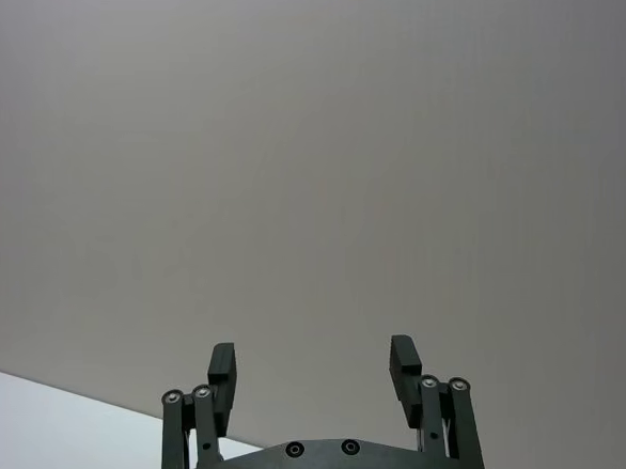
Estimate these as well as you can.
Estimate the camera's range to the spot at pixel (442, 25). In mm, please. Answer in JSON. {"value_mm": 375}
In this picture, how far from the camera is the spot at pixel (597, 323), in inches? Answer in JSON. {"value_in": 13.5}
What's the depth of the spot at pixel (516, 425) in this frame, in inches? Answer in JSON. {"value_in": 14.7}
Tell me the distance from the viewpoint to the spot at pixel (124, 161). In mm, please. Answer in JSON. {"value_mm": 495}
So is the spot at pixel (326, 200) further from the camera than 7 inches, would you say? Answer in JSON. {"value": true}
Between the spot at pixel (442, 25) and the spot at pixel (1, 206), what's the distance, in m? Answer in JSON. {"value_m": 0.609}
